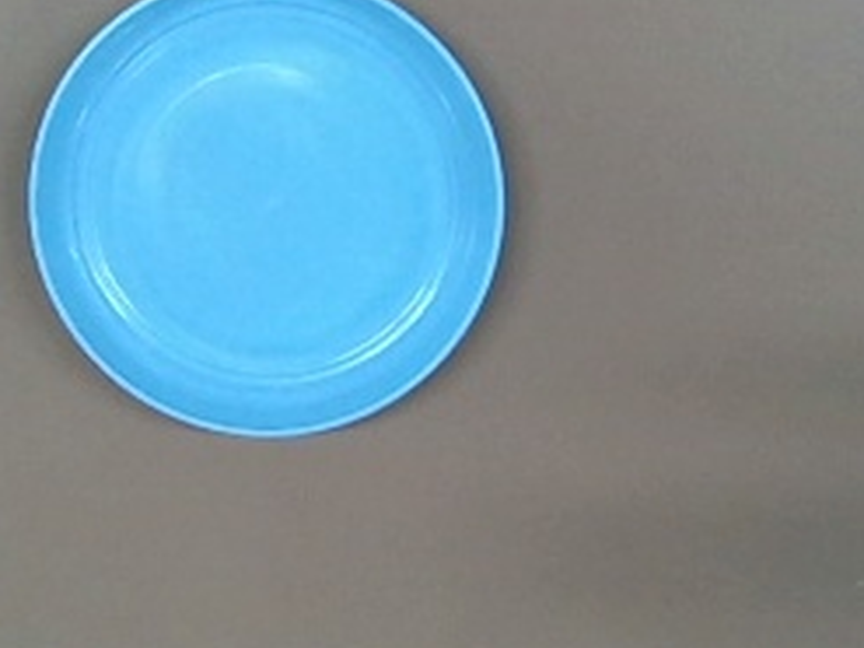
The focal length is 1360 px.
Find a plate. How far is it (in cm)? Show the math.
Location: (271, 204)
Opposite edges: (29, 203), (505, 203)
Size in pixels = 505 - 29 = 476 px
Physical size ≈ 20.0 cm
Distance = focal length × physical size / size in pixels = 1360 × 20.0 / 476 = 57.1 cm
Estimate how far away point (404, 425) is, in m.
0.605
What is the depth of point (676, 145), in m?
0.591
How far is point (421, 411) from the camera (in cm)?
60.5
